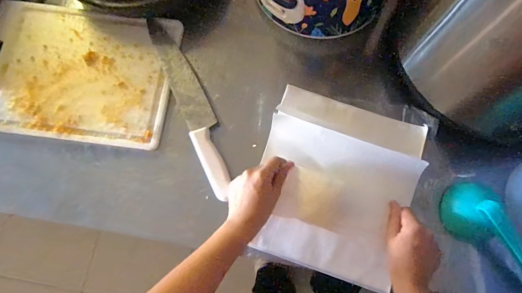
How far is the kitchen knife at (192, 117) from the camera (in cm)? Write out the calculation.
Edges: (153, 18), (227, 200)
Real size parallel to the image plane: about 33.9 cm
Size in pixels = sqrt((227 - 153)^2 + (200 - 18)^2) = 196 px
Focal length: about 320 px
Distance = focal length * real size / size in pixels = 320 * 33.9 / 196 = 55.3 cm
